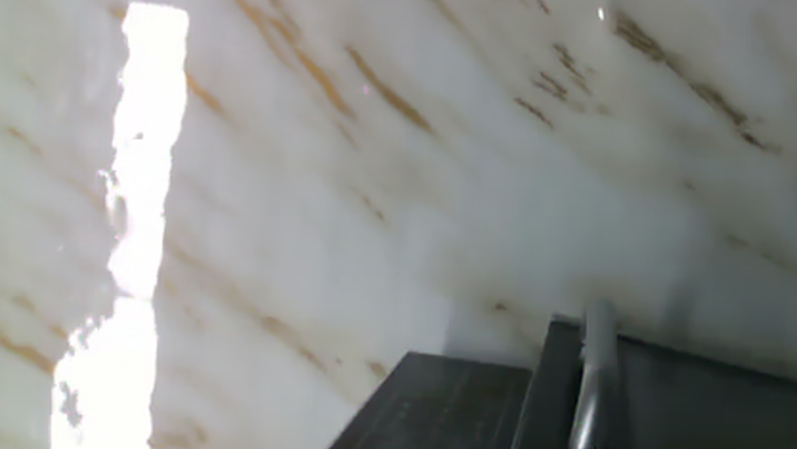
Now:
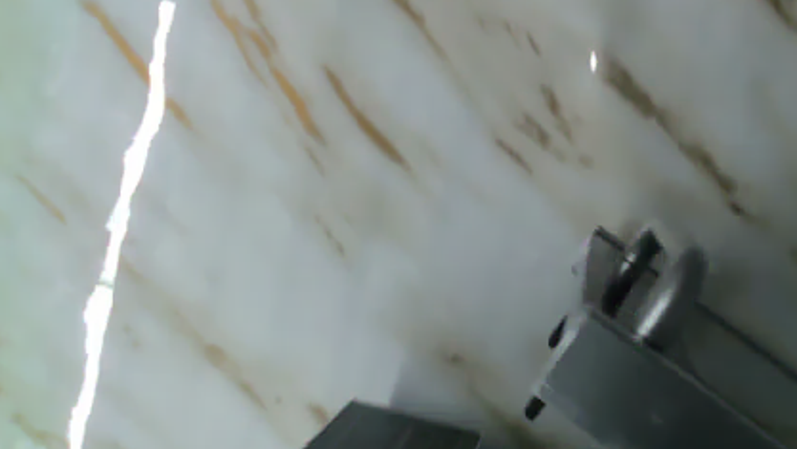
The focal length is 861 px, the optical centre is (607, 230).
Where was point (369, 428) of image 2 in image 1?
[426, 380]
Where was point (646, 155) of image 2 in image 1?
[660, 99]
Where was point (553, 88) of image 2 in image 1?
[565, 45]
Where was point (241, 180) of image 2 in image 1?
[280, 160]
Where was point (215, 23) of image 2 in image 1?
[239, 14]
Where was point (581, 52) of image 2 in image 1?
[589, 8]
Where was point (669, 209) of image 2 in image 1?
[686, 146]
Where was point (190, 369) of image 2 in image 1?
[251, 343]
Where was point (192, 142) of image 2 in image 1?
[229, 129]
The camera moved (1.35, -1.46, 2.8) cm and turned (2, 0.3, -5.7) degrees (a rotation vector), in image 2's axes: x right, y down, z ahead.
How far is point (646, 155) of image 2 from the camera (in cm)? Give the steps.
In image 1: (660, 99)
Lens distortion: small
Corrected for the turn = (660, 99) rotated by (-2, -0.3, 5.7) degrees = (666, 135)
Shift in x = 666 - 646 = 20 px
Pixels from centre = 666 - 607 = 59 px
Depth = (focal length * move right - pixels from centre * move ahead) / shift = (861 * 1.35 - 59 * 2.8) / 20 = (1162.35 - 165.2) / 20 = 997.15 / 20 = 49.9 cm
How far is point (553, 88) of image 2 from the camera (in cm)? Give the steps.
In image 1: (565, 45)
Lens distortion: small
Corrected for the turn = (565, 45) rotated by (-2, -0.3, 5.7) degrees = (578, 73)
Shift in x = 578 - 553 = 25 px
Pixels from centre = 578 - 607 = -29 px
Depth = (focal length * move right - pixels from centre * move ahead) / shift = (861 * 1.35 - (-29) * 2.8) / 25 = (1162.35 - (-81.2)) / 25 = 1243.55 / 25 = 49.7 cm
